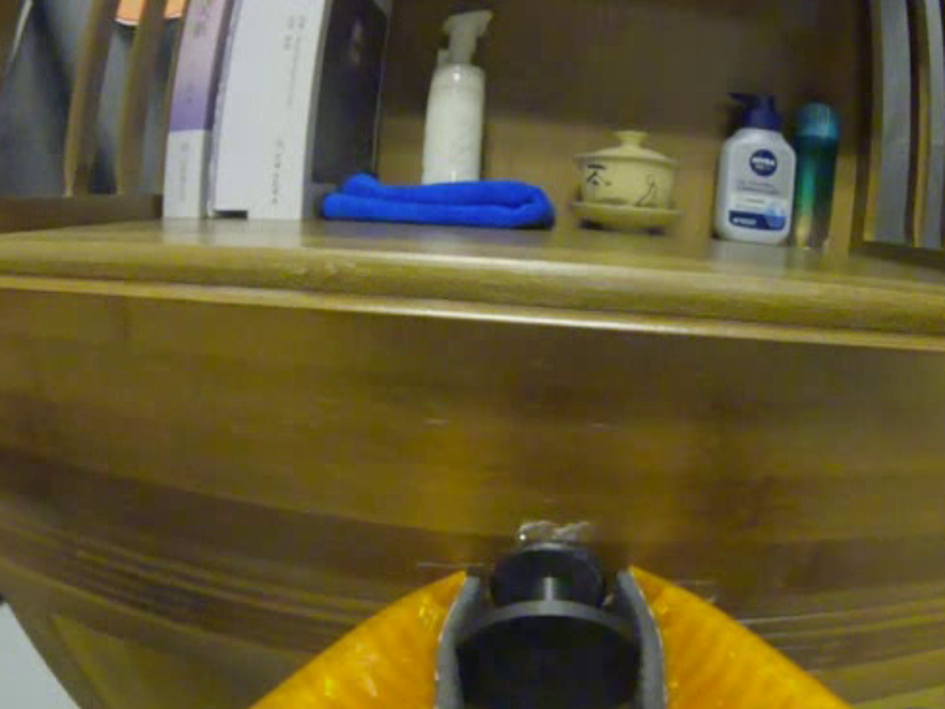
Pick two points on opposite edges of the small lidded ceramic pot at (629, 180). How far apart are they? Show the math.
Actual span ≈ 7.1 cm
Edges: (578, 178), (675, 185)
Span in the image = √((675 - 578)² + (185 - 178)²) = 97 px
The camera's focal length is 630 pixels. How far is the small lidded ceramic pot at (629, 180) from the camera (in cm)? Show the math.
Depth = focal length × actual span / span in the image = 630 × 7.1 / 97 = 46.1 cm
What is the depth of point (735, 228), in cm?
49.4
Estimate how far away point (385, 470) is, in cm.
16.5
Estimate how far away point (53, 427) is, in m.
0.163
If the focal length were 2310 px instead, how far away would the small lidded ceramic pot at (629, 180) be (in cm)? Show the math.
Depth = focal length × actual span / span in the image = 2310 × 7.1 / 97 = 169.1 cm
